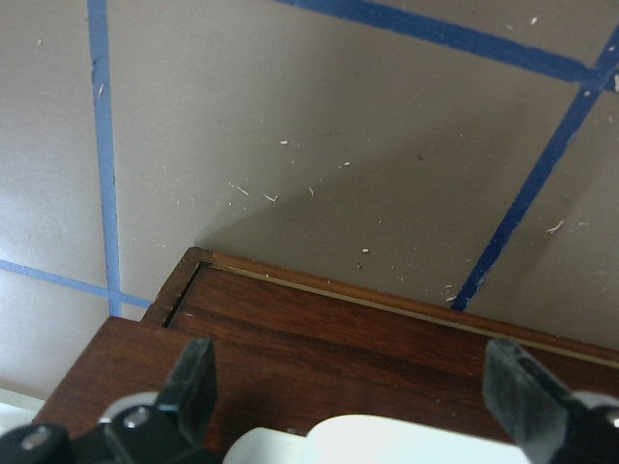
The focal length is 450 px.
how far left right up down to get on the handle seen at 387,441
(1) 0.017 m to the right, 0.052 m up
(2) 0.017 m to the right, 0.052 m down
(2)
What is the projected distance from the fingertips to the handle seen at 387,441 along the approach direction?
0.016 m.
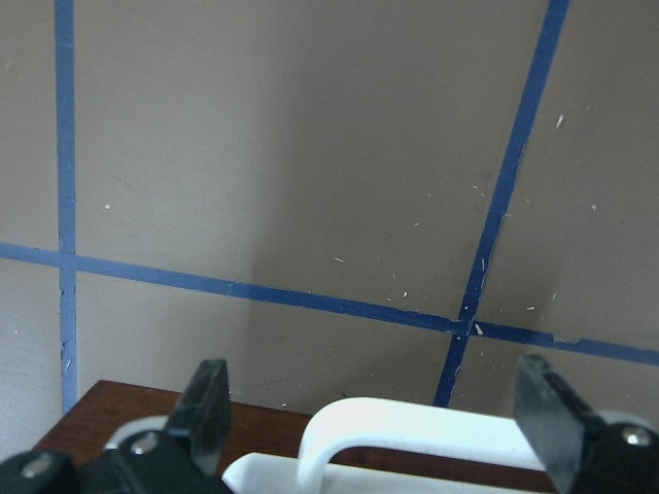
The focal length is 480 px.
how far left right up down to get on the handle seen at 413,427
(1) 0.019 m to the right, 0.043 m down
(2) 0.019 m to the right, 0.043 m up
(1)
What is the projected distance from the fingertips to the handle seen at 413,427 along the approach direction?
(1) 0.003 m
(2) 0.031 m
(3) 0.007 m
(4) 0.014 m
(2)
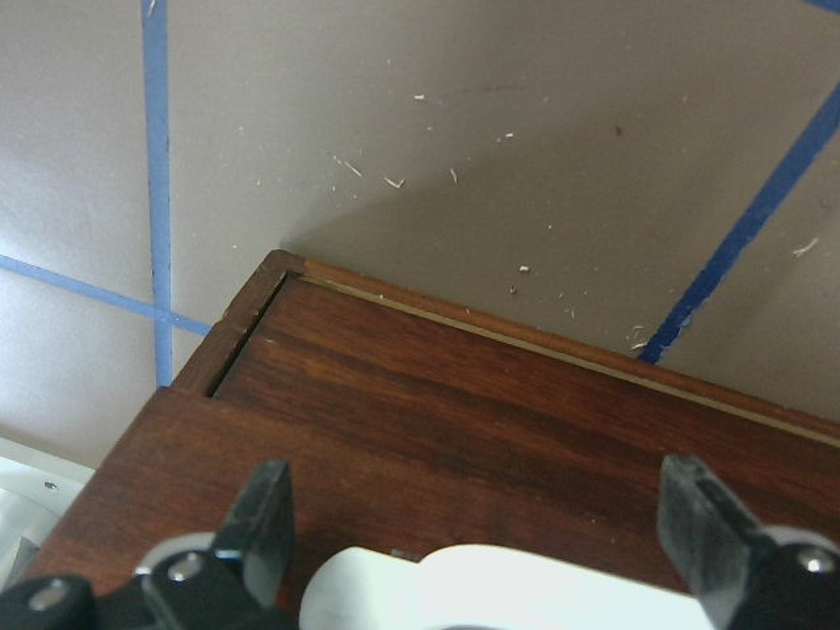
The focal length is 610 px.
how far left right up down to get on the handle seen at 499,592
(1) 0.008 m to the right, 0.044 m down
(2) 0.008 m to the right, 0.044 m up
(1)
What is the projected distance from the fingertips to the handle seen at 499,592 along the approach direction?
0.008 m.
